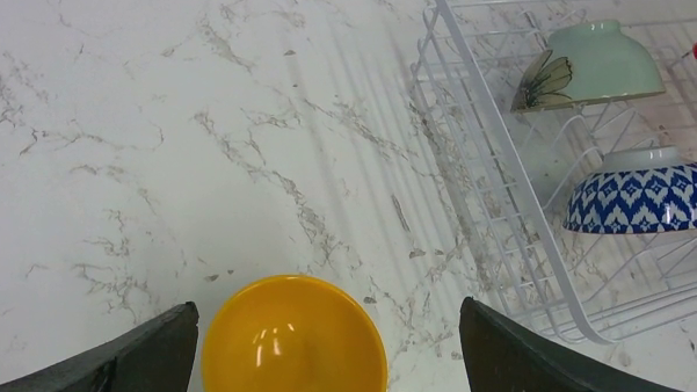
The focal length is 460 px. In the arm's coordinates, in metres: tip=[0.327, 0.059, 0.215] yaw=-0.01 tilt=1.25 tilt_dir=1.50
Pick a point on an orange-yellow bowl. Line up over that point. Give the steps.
Orange-yellow bowl: at (296, 367)
Spot straight below the gripper: (285, 371)
Error right in the image ~ 0.007 m
Error up in the image ~ 0.003 m
Image right, in the arm's axes = (cos(yaw), sin(yaw)) = (cos(-0.01), sin(-0.01)) = (1.000, -0.010)
Image up, in the arm's axes = (-sin(yaw), cos(yaw)) = (0.010, 1.000)
Move = error right * image right + error up * image up = 0.007 * (1.000, -0.010) + 0.003 * (0.010, 1.000) = (0.007, 0.003) m
New position = tip + move = (0.327, 0.059) + (0.007, 0.003) = (0.334, 0.062) m
Distance to move = sqrt(0.007**2 + 0.003**2) = 0.008 m
Lined up before moving (within 0.02 m)? 0.008 < 0.02, so yes
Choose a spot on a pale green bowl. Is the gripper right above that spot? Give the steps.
Pale green bowl: at (589, 63)
Spot straight below the gripper: (285, 371)
Error right in the image ~ 0.224 m
Error up in the image ~ 0.229 m
Image right, in the arm's axes = (cos(yaw), sin(yaw)) = (cos(-0.01), sin(-0.01)) = (1.000, -0.010)
Image up, in the arm's axes = (-sin(yaw), cos(yaw)) = (0.010, 1.000)
Move = error right * image right + error up * image up = 0.224 * (1.000, -0.010) + 0.229 * (0.010, 1.000) = (0.226, 0.227) m
New position = tip + move = (0.327, 0.059) + (0.226, 0.227) = (0.553, 0.286) m
Distance to move = sqrt(0.226**2 + 0.227**2) = 0.320 m
Lined up (within 0.02 m)? 0.320 >= 0.02, so no
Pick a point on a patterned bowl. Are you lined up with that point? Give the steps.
Patterned bowl: at (641, 190)
Spot straight below the gripper: (285, 371)
Error right in the image ~ 0.245 m
Error up in the image ~ 0.121 m
Image right, in the arm's axes = (cos(yaw), sin(yaw)) = (cos(-0.01), sin(-0.01)) = (1.000, -0.010)
Image up, in the arm's axes = (-sin(yaw), cos(yaw)) = (0.010, 1.000)
Move = error right * image right + error up * image up = 0.245 * (1.000, -0.010) + 0.121 * (0.010, 1.000) = (0.246, 0.119) m
New position = tip + move = (0.327, 0.059) + (0.246, 0.119) = (0.573, 0.178) m
Distance to move = sqrt(0.246**2 + 0.119**2) = 0.273 m
Lined up (within 0.02 m)? 0.273 >= 0.02, so no
